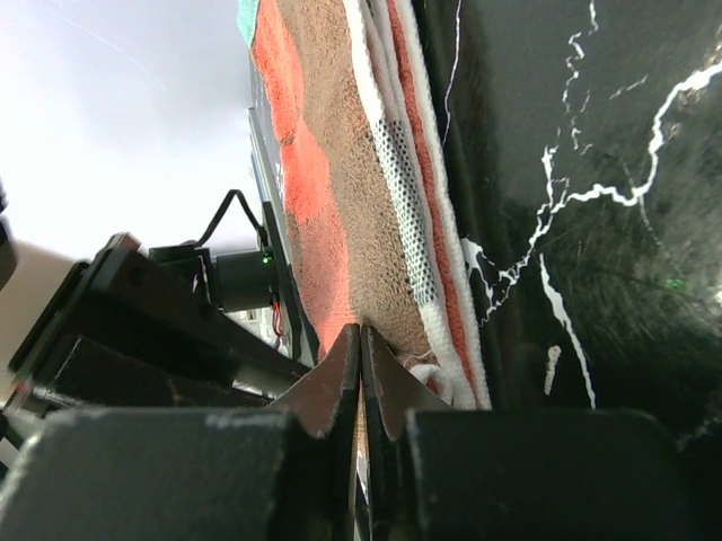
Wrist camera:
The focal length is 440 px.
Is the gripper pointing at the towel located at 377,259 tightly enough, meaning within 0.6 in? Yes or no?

No

